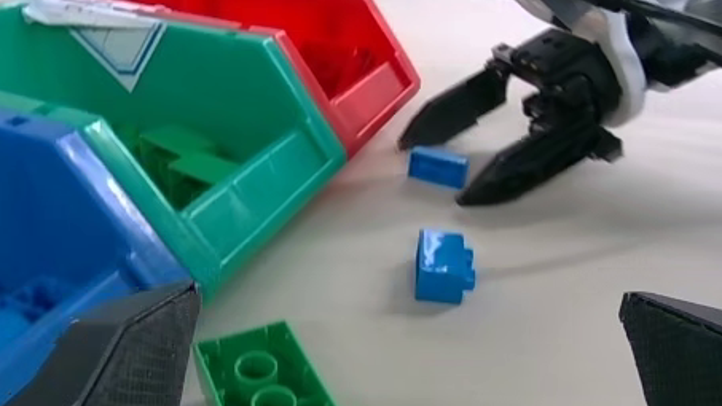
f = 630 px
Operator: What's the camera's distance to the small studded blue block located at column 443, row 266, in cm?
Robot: Around 24.6 centimeters.
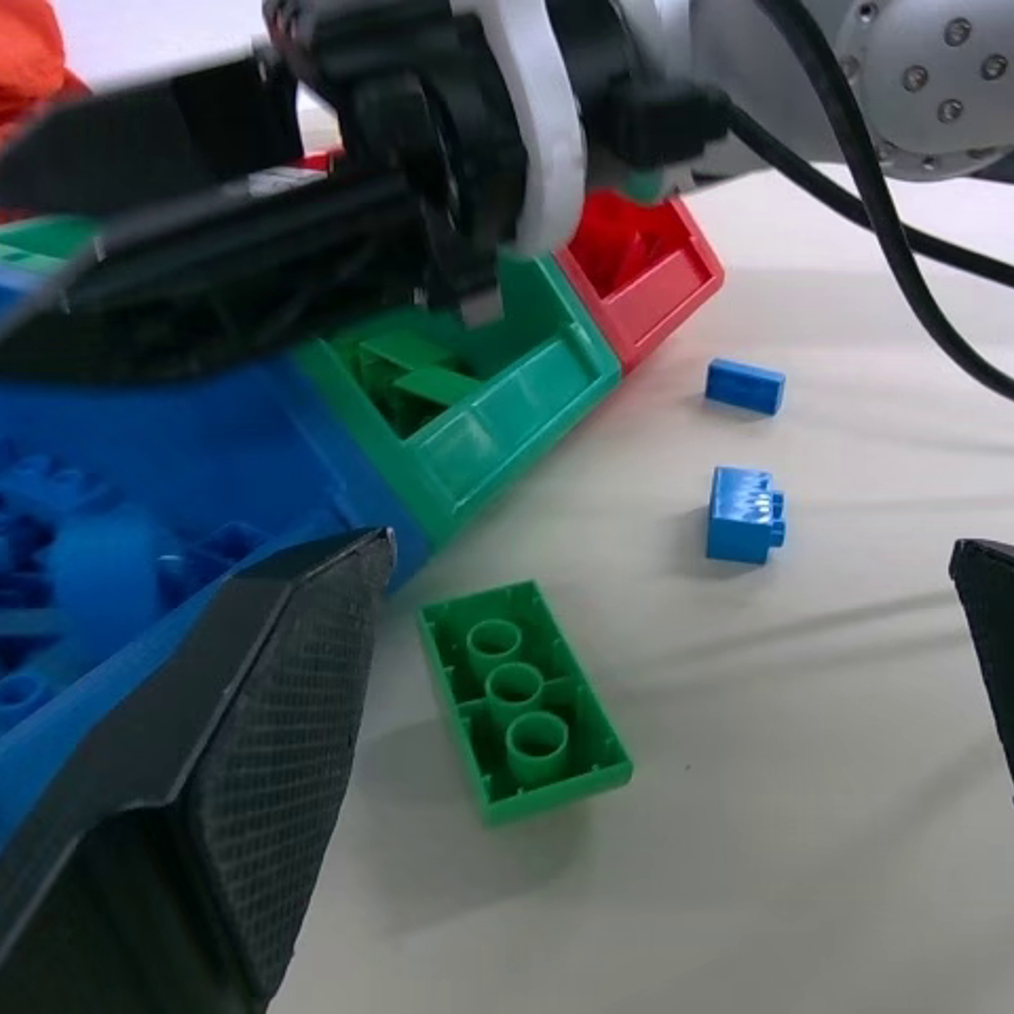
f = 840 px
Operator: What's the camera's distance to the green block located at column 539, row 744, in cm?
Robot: Around 17.2 centimeters.
